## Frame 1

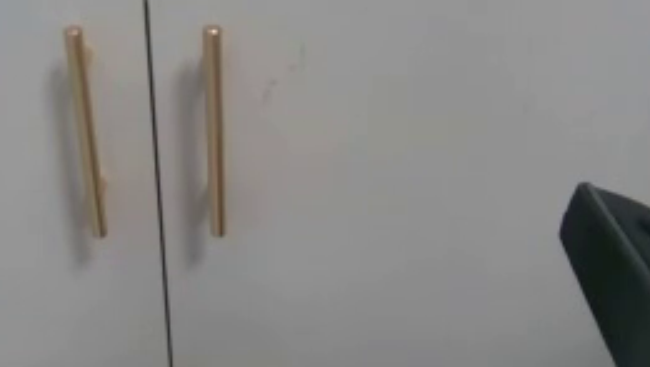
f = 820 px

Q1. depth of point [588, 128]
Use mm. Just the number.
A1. 564

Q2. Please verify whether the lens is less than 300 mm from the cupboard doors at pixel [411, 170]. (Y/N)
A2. N

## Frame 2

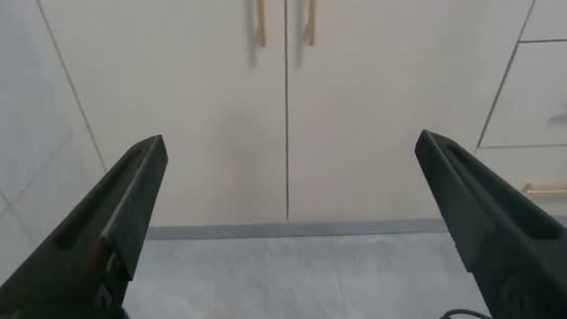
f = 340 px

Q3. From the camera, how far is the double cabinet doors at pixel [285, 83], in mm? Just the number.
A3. 613

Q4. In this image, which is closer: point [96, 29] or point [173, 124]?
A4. point [96, 29]

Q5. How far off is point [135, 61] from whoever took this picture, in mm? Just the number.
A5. 564

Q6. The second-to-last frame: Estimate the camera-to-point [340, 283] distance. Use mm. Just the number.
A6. 606

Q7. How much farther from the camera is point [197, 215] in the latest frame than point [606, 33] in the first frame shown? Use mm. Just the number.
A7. 261

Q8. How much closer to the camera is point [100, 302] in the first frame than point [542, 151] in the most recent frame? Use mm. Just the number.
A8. 173

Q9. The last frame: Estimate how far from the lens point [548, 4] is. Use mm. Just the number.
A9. 569

